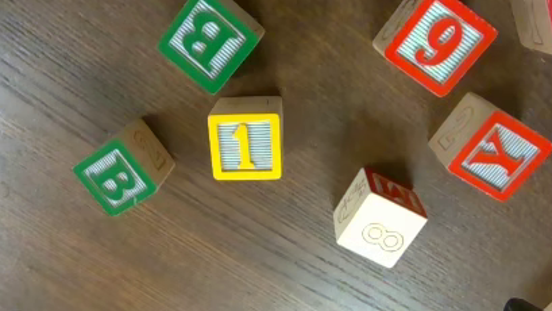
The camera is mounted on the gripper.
closest between the spot at pixel 172,129 and the spot at pixel 525,156: The spot at pixel 525,156
3D dist the spot at pixel 284,271 to the spot at pixel 525,169: 13.0 centimeters
Euclidean the spot at pixel 525,156–the spot at pixel 437,41: 6.0 centimeters
depth of the spot at pixel 525,169: 18.3 centimeters
depth to the spot at pixel 378,248: 20.0 centimeters
